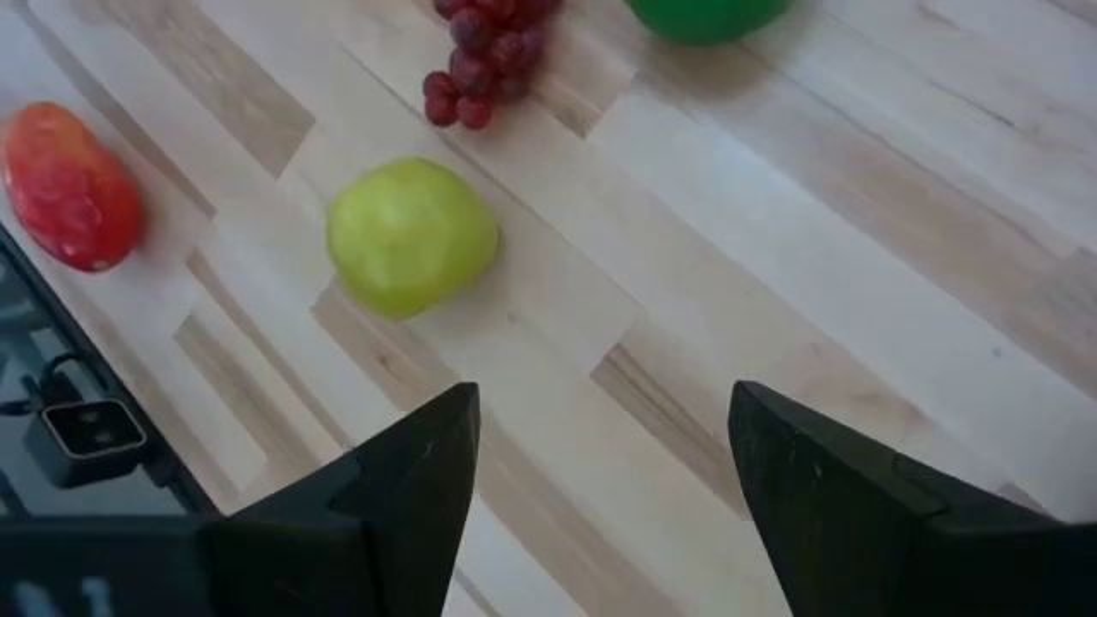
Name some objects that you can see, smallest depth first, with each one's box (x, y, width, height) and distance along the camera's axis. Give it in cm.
1. green apple: [327, 158, 172, 161], 24.3 cm
2. red grape bunch: [423, 0, 139, 130], 25.9 cm
3. black square device: [24, 399, 123, 89], 32.8 cm

